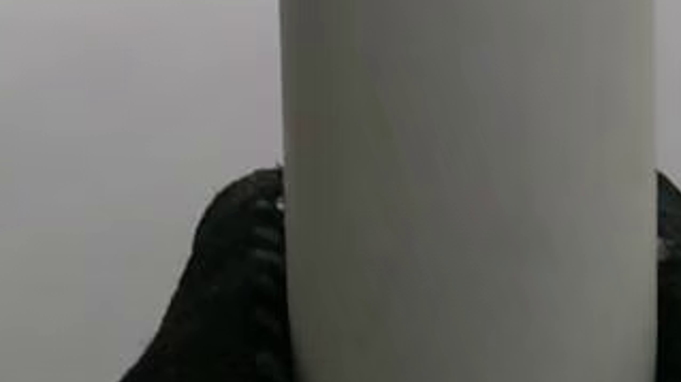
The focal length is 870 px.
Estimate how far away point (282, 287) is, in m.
0.069
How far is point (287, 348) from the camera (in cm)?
6.5
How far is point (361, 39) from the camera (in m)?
0.059
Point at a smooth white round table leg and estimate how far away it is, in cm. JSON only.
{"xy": [466, 65], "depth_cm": 5.6}
